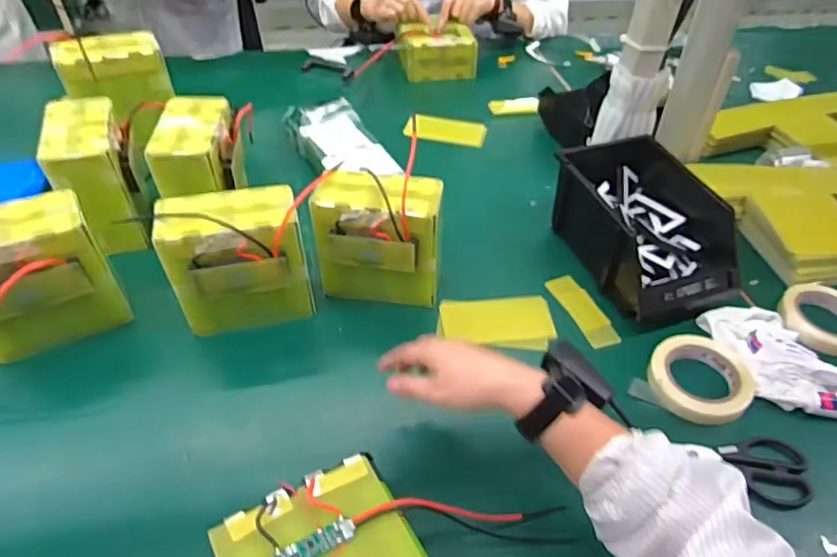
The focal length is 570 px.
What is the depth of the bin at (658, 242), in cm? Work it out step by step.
Edges: (646, 135), (646, 325)
Real size ≈ 25.9 cm
Apparent size = 325 - 135 = 190 px
Distance = focal length · real size / apparent size = 570 · 25.9 / 190 = 77.7 cm
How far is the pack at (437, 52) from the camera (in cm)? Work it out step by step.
Edges: (397, 51), (478, 51)
Real size ≈ 16.3 cm
Apparent size = 478 - 397 = 81 px
Distance = focal length · real size / apparent size = 570 · 16.3 / 81 = 114.7 cm
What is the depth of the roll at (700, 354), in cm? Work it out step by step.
Edges: (647, 380), (753, 380)
Real size ≈ 12.4 cm
Apparent size = 753 - 647 = 106 px
Distance = focal length · real size / apparent size = 570 · 12.4 / 106 = 66.7 cm
